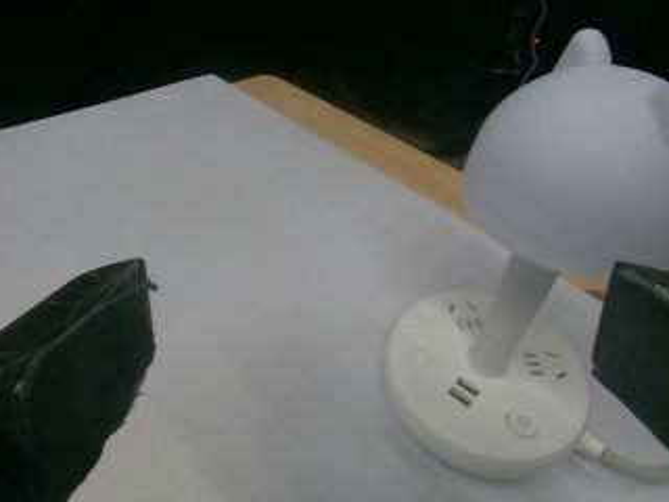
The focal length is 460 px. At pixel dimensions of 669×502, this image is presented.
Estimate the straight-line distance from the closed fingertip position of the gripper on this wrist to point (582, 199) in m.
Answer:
0.089

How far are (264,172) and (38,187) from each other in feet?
0.686

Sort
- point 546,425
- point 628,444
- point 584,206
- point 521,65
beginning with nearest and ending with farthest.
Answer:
point 584,206
point 546,425
point 628,444
point 521,65

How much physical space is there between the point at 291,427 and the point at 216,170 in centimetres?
28.1

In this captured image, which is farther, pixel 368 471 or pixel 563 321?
pixel 563 321

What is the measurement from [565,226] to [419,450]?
15.9 centimetres

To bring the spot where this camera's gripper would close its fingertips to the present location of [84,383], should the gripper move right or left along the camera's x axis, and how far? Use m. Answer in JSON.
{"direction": "left", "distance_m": 0.043}

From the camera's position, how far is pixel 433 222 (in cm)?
41.1

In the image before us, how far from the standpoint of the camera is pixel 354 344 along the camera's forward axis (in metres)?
0.306

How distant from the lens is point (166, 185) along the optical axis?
0.428m

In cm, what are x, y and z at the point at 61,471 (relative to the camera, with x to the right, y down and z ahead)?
(-3.8, 3.0, 6.1)

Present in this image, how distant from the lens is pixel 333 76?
1595mm

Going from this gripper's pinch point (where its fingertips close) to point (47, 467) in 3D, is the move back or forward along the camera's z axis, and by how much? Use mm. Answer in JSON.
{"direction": "back", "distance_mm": 54}

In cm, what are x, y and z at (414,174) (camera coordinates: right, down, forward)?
(8.8, -8.4, 50.2)

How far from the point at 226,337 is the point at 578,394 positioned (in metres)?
0.215

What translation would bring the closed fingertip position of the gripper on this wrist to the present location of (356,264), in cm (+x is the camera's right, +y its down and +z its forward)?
(1.1, 0.2, 25.2)

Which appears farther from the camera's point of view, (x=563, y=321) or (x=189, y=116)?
(x=189, y=116)

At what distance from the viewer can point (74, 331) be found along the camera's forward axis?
6.3cm

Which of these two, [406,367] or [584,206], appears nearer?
[584,206]

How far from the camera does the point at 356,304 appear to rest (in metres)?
0.333

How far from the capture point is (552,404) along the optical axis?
9.75 inches

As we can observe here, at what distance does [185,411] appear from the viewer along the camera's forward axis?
0.263 metres

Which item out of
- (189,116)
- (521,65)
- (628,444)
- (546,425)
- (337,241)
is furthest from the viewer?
(521,65)

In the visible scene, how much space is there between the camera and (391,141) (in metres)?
0.556

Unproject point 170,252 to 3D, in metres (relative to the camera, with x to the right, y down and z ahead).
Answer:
(-0.132, 0.001, 0.361)

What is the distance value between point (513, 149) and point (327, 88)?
5.081ft

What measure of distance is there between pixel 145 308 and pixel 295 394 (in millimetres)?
208
